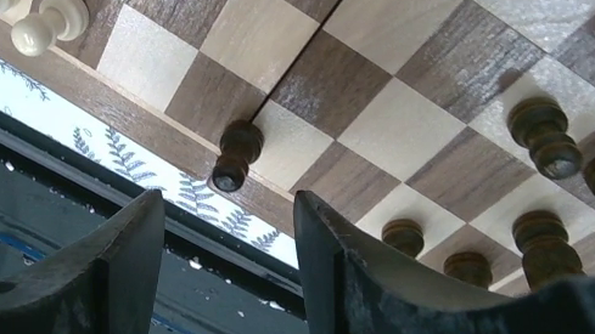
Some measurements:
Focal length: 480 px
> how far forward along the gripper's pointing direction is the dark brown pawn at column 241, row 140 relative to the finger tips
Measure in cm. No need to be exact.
Approximately 3 cm.
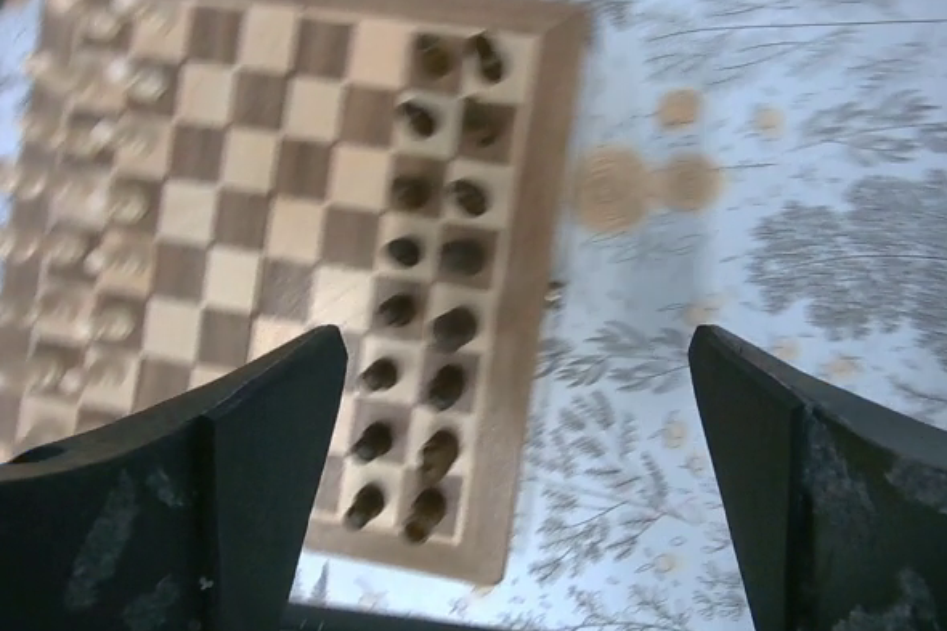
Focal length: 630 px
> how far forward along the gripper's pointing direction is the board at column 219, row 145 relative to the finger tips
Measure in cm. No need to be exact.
Approximately 17 cm.
